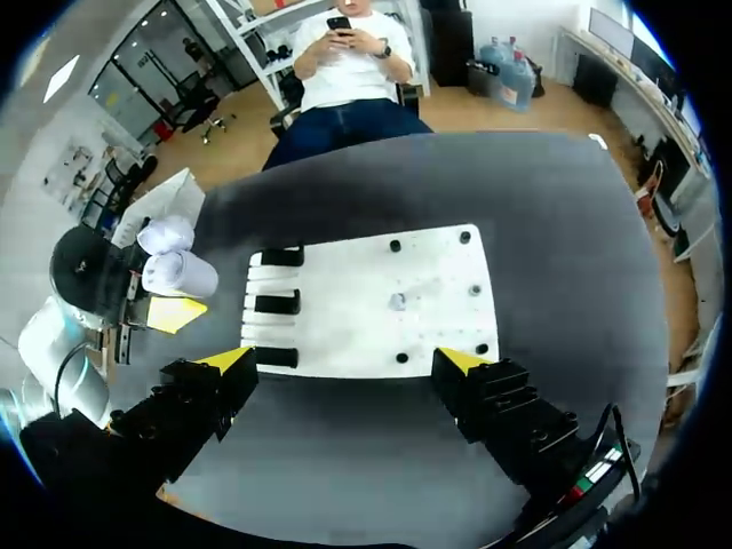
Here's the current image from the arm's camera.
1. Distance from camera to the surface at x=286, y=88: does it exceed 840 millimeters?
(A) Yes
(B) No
A
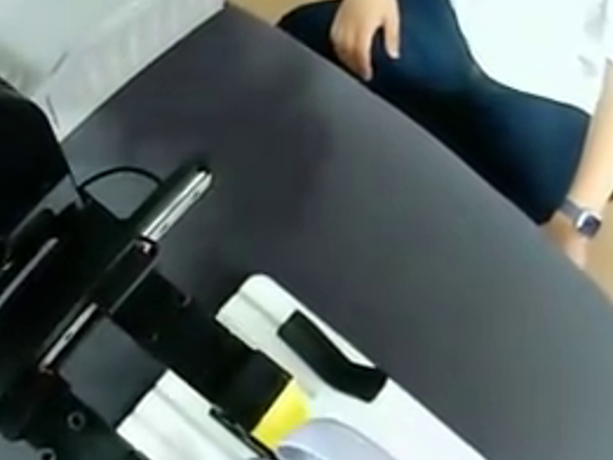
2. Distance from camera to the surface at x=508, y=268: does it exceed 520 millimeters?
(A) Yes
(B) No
B
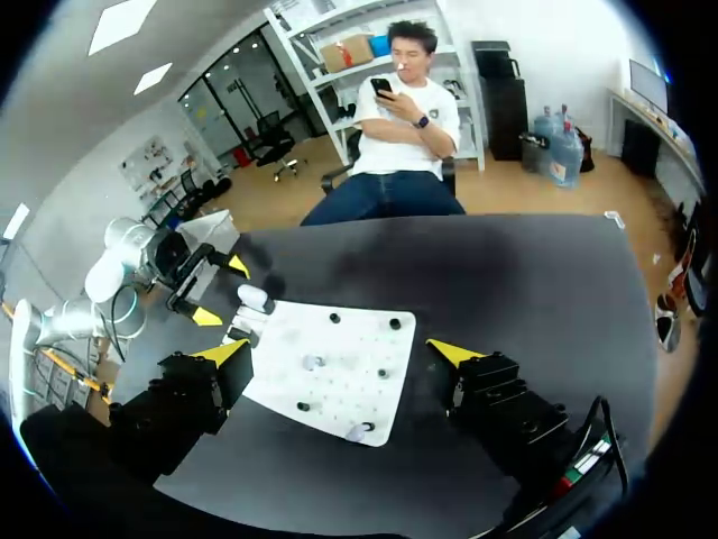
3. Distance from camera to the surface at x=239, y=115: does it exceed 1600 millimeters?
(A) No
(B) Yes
B
